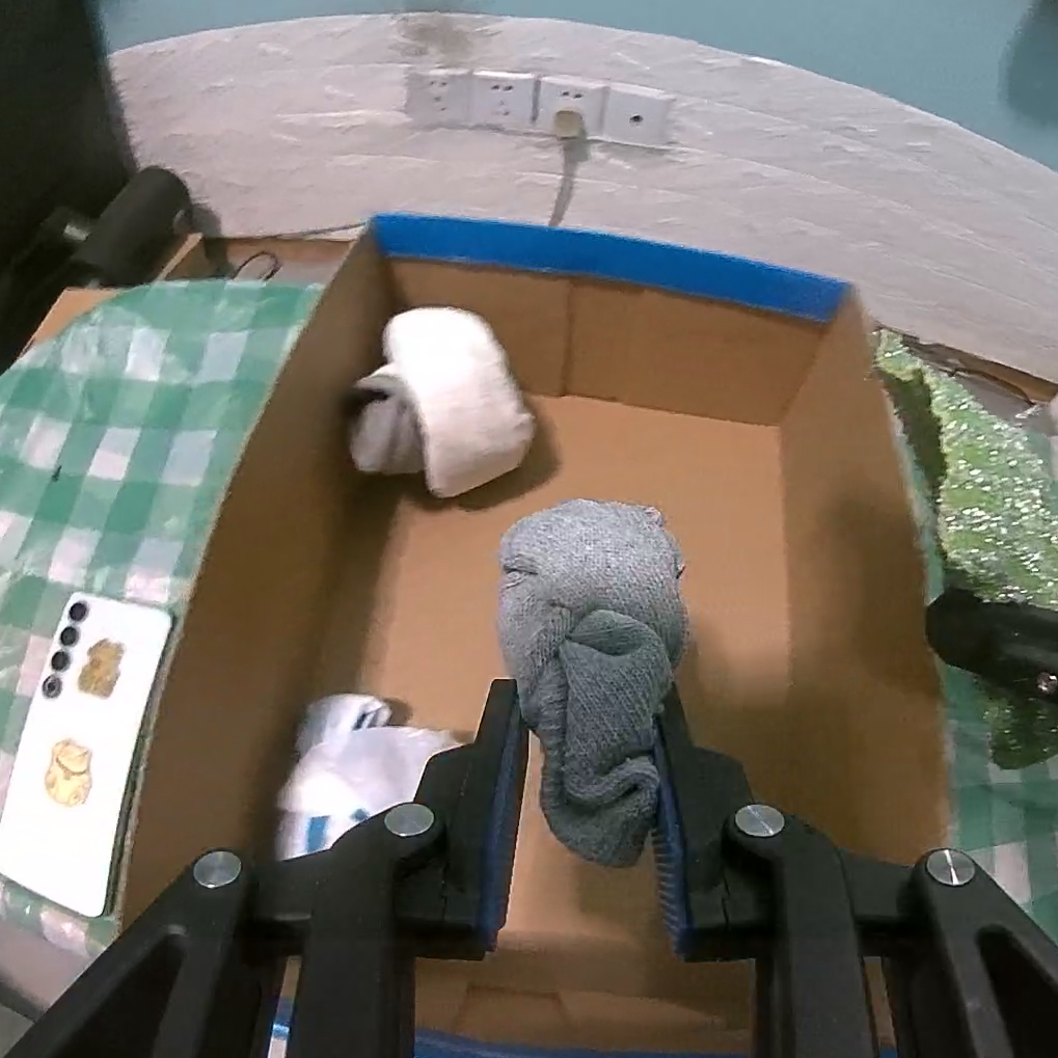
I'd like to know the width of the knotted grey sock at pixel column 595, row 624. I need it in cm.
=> I'd put it at 2.8 cm.
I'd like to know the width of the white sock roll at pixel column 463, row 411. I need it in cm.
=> I'd put it at 7.7 cm.
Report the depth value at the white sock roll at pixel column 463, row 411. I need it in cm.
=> It's about 25.1 cm away.
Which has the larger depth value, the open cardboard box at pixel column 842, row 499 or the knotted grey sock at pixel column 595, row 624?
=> The open cardboard box is the more distant one.
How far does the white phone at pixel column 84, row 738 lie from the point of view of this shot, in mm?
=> The camera is 229 mm from the white phone at pixel column 84, row 738.
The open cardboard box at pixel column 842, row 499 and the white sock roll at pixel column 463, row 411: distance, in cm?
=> Looks like 16.3 cm.
